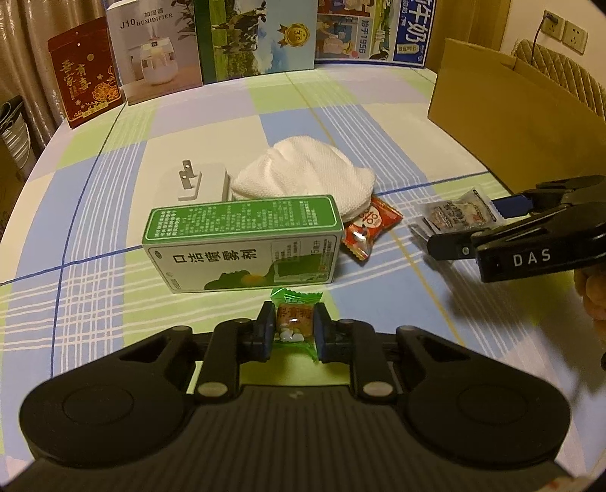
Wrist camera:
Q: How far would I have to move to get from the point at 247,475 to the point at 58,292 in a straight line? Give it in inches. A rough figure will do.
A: about 9 in
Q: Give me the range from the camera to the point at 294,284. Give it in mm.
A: about 188 mm
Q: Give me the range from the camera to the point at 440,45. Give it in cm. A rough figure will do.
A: about 57 cm
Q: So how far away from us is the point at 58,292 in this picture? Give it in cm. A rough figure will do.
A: about 17 cm
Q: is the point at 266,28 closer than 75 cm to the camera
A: yep
